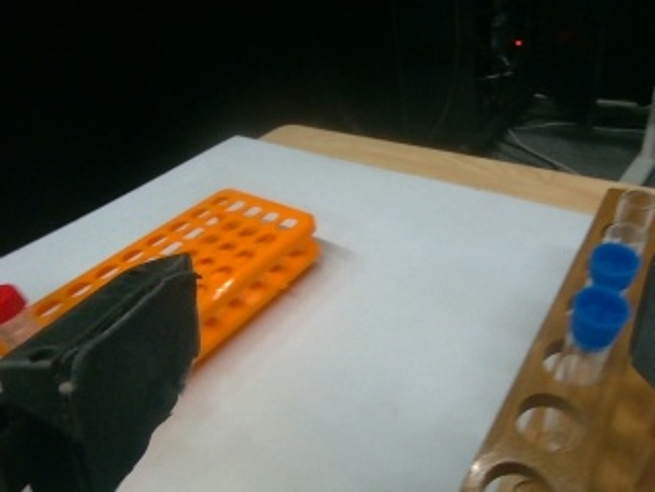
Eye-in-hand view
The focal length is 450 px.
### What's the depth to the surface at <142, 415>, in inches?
2.9 in.

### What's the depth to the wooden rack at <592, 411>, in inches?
5.8 in.

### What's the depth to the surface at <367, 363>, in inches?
11.5 in.

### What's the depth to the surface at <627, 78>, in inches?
68.9 in.

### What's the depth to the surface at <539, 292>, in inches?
12.1 in.

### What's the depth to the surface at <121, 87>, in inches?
41.6 in.

